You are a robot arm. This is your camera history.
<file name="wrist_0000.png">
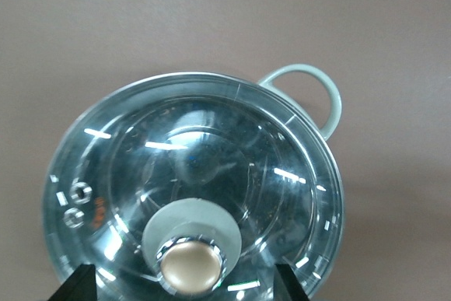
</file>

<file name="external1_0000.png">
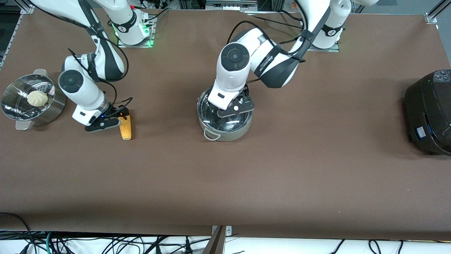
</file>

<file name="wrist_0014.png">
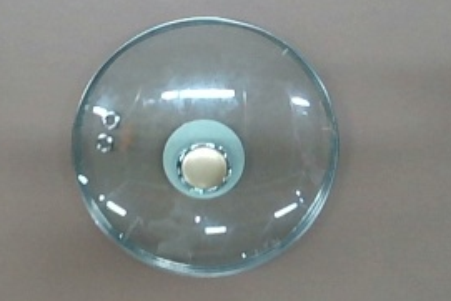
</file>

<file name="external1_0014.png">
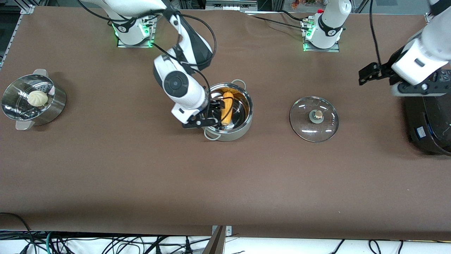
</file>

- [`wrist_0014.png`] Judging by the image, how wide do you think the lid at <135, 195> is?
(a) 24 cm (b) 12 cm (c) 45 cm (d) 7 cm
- a
